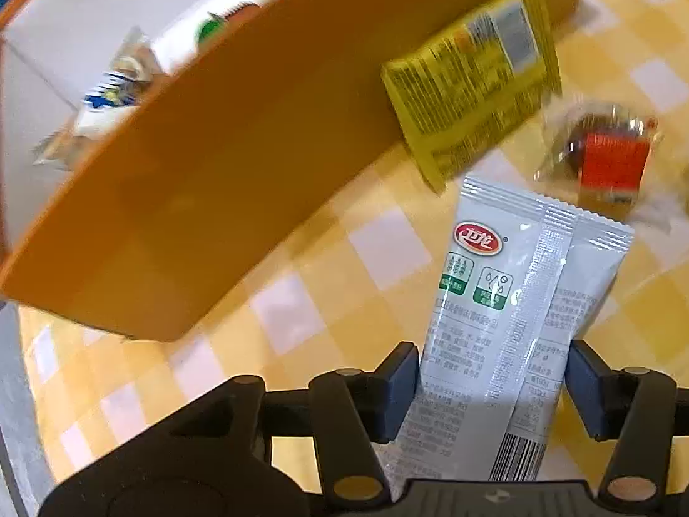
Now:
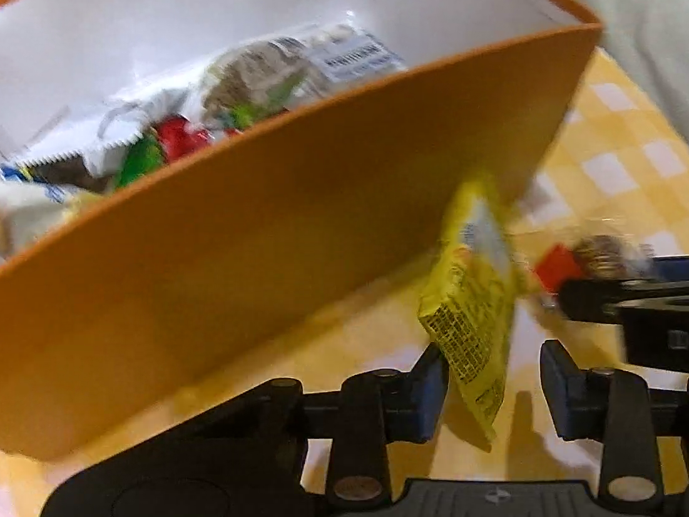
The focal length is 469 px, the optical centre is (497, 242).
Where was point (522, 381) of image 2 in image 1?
hidden
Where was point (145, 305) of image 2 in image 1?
[252, 138]
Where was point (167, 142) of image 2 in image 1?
hidden
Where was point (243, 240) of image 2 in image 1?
[330, 63]
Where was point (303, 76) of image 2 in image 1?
out of view
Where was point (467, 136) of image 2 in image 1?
out of view
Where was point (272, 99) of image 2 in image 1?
out of view
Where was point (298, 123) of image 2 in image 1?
out of view
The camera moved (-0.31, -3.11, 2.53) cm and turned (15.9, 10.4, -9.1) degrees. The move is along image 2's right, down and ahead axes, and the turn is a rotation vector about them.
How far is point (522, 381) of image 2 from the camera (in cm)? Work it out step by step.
In image 1: hidden, so can't triangulate
Estimated depth ≈ 20.5 cm
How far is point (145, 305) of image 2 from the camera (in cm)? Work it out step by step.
In image 1: (252, 138)
Lens distortion: too large to triangulate
Estimated depth ≈ 10.9 cm
